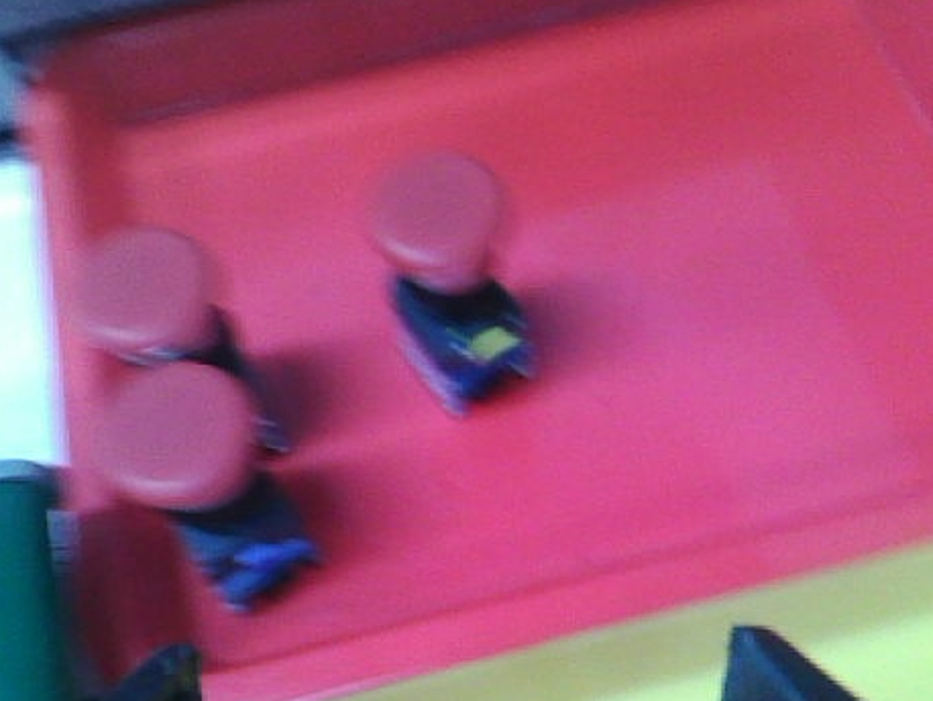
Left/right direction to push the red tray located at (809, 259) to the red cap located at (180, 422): left.
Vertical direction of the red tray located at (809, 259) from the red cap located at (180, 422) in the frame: up
